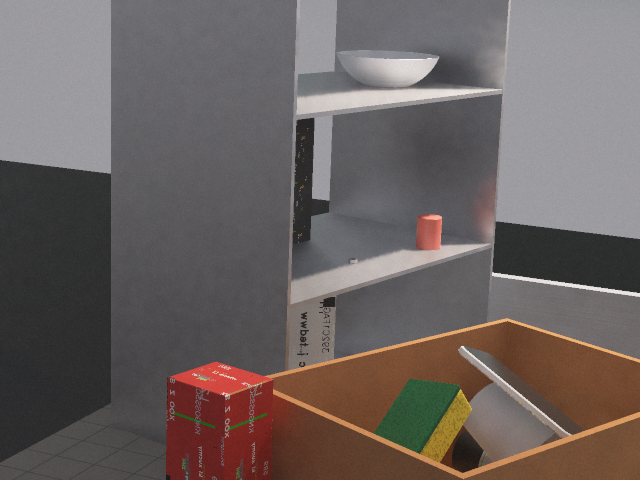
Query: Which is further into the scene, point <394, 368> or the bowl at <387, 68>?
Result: bowl at <387, 68>
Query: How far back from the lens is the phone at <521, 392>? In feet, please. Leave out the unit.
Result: 4.3
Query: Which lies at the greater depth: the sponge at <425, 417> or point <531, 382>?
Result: point <531, 382>
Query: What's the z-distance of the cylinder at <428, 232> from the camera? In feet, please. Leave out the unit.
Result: 5.5
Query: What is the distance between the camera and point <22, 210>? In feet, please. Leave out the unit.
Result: 19.1
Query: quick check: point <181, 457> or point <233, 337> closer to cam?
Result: point <181, 457>
